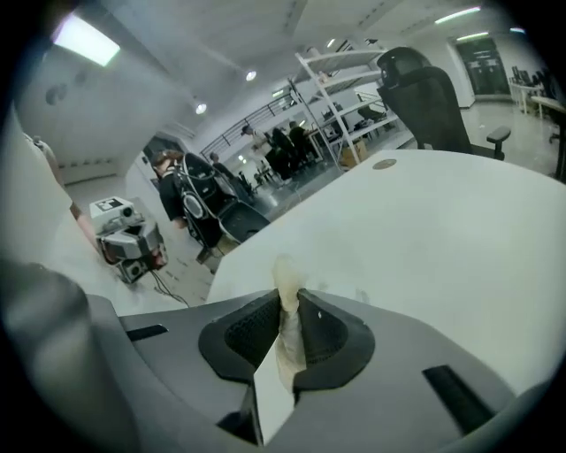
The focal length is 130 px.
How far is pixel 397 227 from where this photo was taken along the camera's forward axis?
0.135m

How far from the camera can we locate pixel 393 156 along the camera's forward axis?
26.5cm

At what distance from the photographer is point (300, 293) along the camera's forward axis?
100 mm

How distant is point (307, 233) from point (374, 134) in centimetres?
380.2

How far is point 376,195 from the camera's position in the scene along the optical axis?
0.667 ft

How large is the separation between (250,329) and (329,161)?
11.278ft

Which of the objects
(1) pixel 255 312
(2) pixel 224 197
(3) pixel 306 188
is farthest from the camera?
(3) pixel 306 188

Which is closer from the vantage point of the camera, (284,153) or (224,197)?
(224,197)

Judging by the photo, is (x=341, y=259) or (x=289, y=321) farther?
(x=341, y=259)

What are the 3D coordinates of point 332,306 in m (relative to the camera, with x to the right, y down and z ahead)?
(0.028, 0.052, 0.077)

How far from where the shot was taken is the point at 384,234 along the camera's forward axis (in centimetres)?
14.2

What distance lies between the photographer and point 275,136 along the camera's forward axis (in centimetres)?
286.0

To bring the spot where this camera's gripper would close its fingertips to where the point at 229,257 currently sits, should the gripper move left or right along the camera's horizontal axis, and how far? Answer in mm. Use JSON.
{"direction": "left", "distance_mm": 170}

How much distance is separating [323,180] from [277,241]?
2.163 m

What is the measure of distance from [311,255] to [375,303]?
107 millimetres

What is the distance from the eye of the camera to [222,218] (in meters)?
0.776

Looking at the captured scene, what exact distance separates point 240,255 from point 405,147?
2946mm

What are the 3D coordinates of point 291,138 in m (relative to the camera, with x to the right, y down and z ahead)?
(0.042, -2.175, 3.000)

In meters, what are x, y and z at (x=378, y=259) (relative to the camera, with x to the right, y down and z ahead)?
(0.094, 0.036, 0.124)

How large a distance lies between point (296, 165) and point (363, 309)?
3.659 meters

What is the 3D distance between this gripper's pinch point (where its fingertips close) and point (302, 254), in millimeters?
101

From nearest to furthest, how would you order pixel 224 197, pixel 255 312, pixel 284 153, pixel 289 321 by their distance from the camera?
pixel 255 312, pixel 289 321, pixel 224 197, pixel 284 153

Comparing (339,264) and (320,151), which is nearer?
(339,264)

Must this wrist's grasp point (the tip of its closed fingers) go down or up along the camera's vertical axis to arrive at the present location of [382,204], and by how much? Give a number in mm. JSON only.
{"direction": "up", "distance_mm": 85}

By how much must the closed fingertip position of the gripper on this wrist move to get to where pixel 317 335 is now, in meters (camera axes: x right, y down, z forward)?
(0.026, 0.022, -0.031)

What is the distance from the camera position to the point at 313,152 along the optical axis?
3306 mm

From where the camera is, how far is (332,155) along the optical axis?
215.4 centimetres
